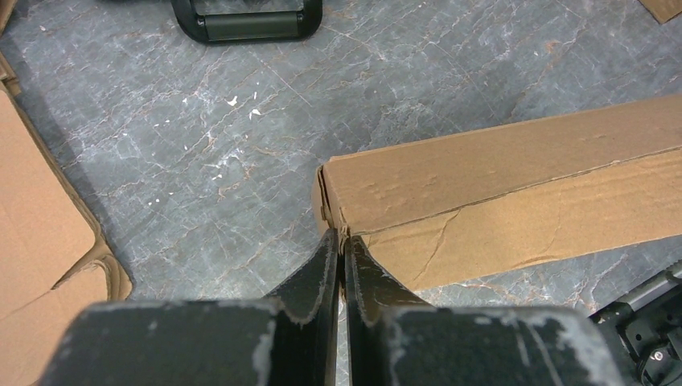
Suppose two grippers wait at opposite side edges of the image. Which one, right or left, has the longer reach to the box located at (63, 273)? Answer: Right.
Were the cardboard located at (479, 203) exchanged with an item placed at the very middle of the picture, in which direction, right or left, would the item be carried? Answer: Right.
